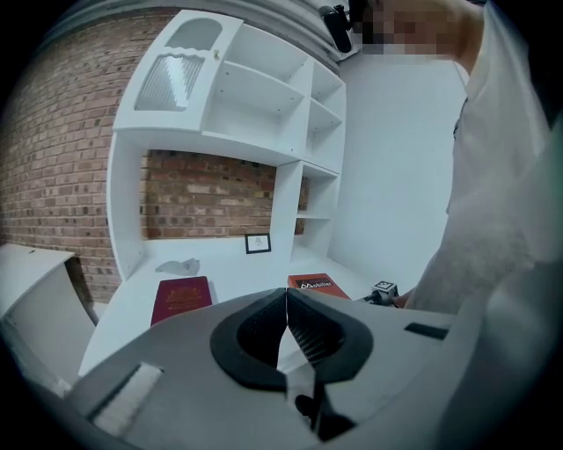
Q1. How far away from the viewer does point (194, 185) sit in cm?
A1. Looks like 60.2 cm.

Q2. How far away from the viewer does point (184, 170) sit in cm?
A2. Looks like 55.4 cm.

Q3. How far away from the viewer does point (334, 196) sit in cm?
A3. Looks like 72.7 cm.

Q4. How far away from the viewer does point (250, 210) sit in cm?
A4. Looks like 79.7 cm.

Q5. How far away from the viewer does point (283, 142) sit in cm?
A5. Looks like 63.6 cm.

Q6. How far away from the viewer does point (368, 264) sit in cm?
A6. Looks like 85.8 cm.

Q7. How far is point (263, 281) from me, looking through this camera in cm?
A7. It's about 49.6 cm away.

